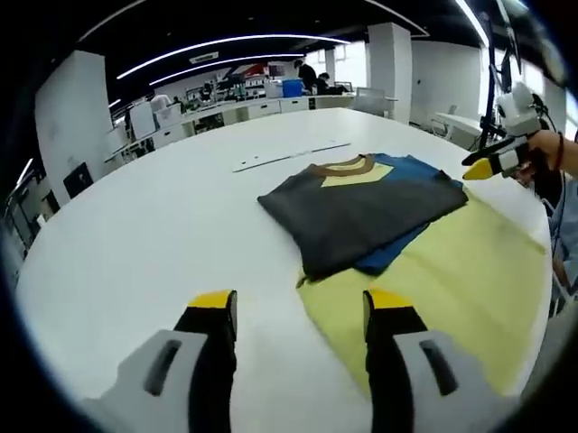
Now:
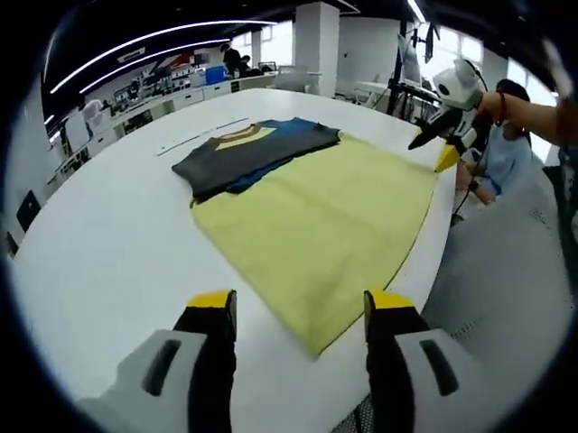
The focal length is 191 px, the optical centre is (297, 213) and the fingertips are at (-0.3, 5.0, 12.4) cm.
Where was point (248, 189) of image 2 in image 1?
[388, 271]
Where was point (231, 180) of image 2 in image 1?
[363, 253]
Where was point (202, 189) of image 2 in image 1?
[321, 264]
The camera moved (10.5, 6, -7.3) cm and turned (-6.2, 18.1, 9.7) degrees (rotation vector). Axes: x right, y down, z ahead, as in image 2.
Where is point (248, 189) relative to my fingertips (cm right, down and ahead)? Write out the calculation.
In image 1: (388, 271)
Lens distortion: too large to triangulate
Estimated depth ≈ 25.8 cm
Right of the camera ≈ -6.8 cm
Down from the camera ≈ -3.3 cm
From the fingertips = (right, down, depth) − fingertips = (-6.8, -3.3, 25.8) − (-0.3, 5.0, 12.4) = (-6.5, -8.3, 13.4) cm
Would closing now pinch that exact spot? no
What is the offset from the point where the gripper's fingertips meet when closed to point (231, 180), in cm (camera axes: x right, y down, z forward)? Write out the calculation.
In image 1: (363, 253)
Lens distortion: too large to triangulate
Estimated depth ≈ 26.4 cm
Right of the camera ≈ -9.6 cm
Down from the camera ≈ -4.8 cm
From the fingertips = (right, down, depth) − fingertips = (-9.6, -4.8, 26.4) − (-0.3, 5.0, 12.4) = (-9.3, -9.8, 14.0) cm
Would closing now pinch that exact spot? no
